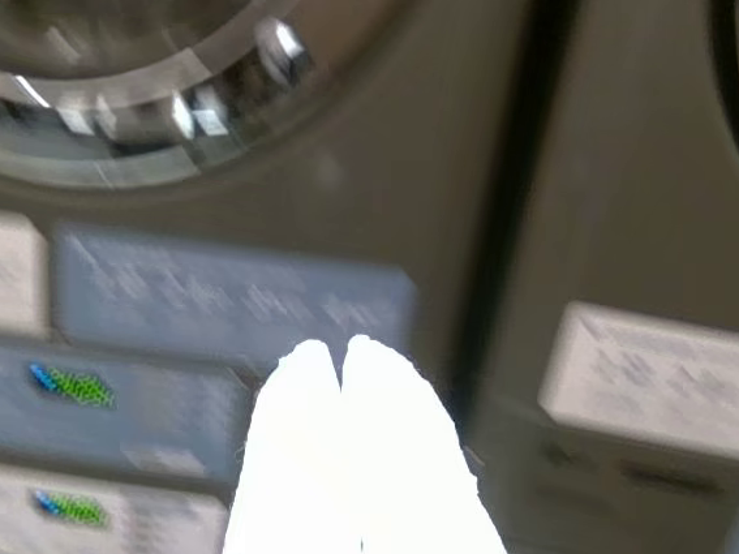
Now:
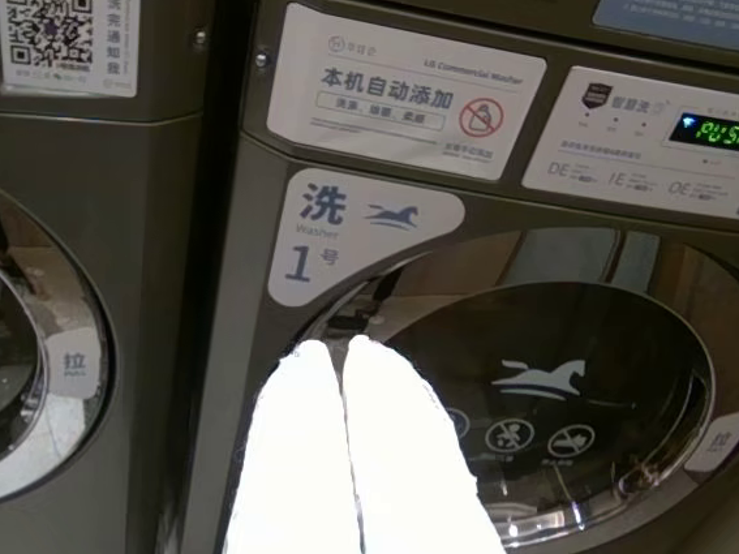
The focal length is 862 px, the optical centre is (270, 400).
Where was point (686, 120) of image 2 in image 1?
out of view
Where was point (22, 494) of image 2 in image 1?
out of view
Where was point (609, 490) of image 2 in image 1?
out of view
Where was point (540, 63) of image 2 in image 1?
out of view
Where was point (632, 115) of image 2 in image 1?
out of view
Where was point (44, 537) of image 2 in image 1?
out of view
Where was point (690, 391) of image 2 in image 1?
out of view
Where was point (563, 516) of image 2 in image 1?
out of view
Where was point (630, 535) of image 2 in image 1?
out of view
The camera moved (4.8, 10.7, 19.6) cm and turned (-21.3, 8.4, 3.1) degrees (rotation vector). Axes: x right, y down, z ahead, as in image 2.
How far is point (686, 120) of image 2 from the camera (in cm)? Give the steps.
Same point in image 1: out of view, so can't triangulate
Depth: about 64.6 cm
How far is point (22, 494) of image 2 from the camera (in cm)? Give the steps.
Same point in image 1: out of view, so can't triangulate
Depth: about 104.7 cm
